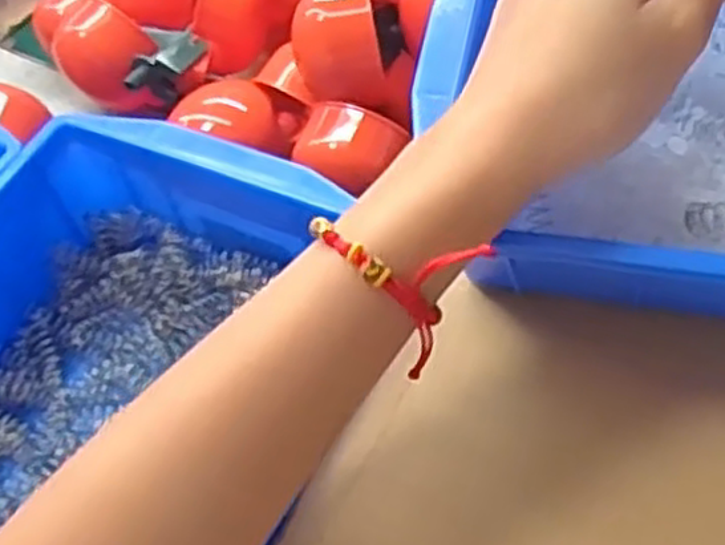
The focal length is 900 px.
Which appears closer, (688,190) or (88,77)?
(688,190)

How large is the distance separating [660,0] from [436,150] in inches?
3.06

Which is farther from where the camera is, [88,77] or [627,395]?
[88,77]

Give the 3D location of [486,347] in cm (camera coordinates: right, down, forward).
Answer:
(4.7, 2.7, 33.9)

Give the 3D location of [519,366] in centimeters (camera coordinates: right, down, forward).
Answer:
(5.9, 3.3, 33.3)

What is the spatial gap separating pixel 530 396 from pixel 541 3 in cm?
14.2

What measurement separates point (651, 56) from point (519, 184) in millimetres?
53

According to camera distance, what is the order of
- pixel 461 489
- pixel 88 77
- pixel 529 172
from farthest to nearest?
pixel 88 77, pixel 461 489, pixel 529 172

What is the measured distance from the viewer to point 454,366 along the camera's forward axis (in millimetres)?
336

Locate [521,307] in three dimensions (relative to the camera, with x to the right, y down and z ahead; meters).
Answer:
(0.062, 0.013, 0.348)

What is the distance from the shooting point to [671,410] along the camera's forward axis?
1.024 feet

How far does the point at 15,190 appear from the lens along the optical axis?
1.348 feet

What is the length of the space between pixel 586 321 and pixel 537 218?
0.171 feet

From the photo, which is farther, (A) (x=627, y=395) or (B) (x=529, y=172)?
(A) (x=627, y=395)

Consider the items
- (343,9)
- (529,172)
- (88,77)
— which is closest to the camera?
(529,172)

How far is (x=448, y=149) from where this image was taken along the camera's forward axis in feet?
0.84

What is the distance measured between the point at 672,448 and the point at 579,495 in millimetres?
35

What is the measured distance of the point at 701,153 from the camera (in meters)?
0.32

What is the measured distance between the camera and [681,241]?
1.011ft

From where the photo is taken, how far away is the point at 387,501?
31.6 centimetres

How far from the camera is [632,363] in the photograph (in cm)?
32.6

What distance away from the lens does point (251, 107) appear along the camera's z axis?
18.42 inches

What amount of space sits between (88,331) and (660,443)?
0.25 metres
